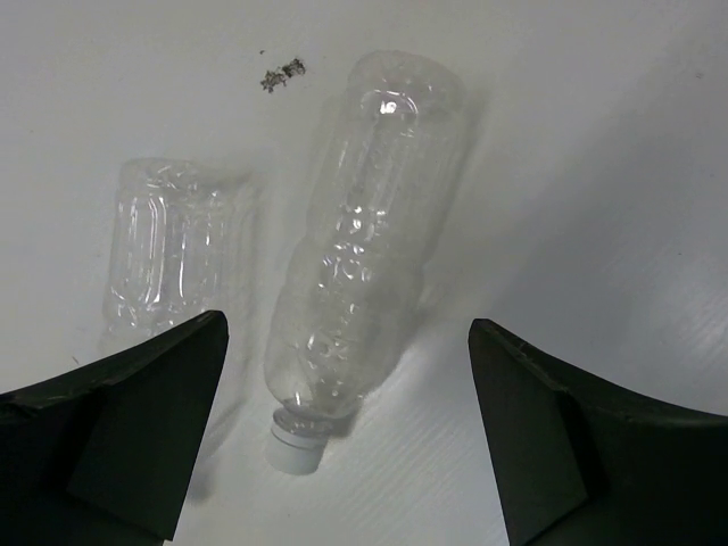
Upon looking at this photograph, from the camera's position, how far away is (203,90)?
29.0 cm

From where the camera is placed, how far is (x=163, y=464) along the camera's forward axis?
0.348 ft

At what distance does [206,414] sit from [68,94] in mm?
296

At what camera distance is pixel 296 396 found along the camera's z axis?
0.877 feet

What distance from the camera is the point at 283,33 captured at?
0.280 meters

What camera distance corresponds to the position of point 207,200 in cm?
28.5

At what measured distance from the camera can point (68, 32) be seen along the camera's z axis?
0.317 meters

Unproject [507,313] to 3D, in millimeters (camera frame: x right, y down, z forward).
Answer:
(79, 20, 244)

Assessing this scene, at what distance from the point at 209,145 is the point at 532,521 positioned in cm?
27.3

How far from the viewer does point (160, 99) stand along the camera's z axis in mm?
297

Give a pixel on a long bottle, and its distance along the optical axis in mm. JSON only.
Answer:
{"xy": [364, 239], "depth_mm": 262}

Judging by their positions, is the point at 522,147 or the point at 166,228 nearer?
the point at 522,147

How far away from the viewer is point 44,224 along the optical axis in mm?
313

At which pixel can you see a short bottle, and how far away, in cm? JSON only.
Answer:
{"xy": [171, 250], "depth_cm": 29.0}

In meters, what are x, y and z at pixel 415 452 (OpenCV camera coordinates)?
(0.029, 0.098, 0.251)

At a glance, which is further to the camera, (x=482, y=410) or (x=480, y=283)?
(x=480, y=283)

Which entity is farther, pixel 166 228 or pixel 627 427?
pixel 166 228

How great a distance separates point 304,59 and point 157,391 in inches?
9.34

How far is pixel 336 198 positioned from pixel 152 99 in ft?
0.487
